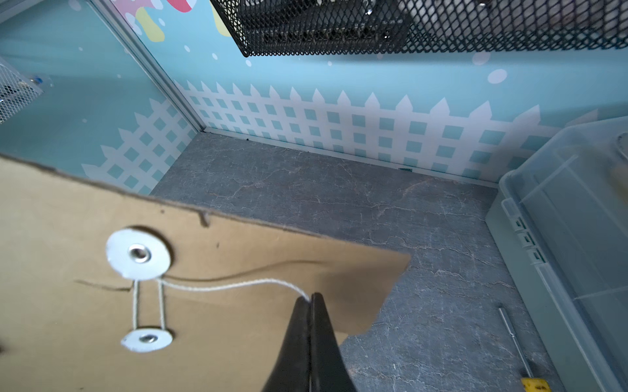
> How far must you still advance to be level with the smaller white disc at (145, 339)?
~0.8 cm
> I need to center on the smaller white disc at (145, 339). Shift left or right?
left
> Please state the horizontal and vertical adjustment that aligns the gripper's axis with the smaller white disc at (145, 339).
8.8 cm to the left, 3.1 cm down
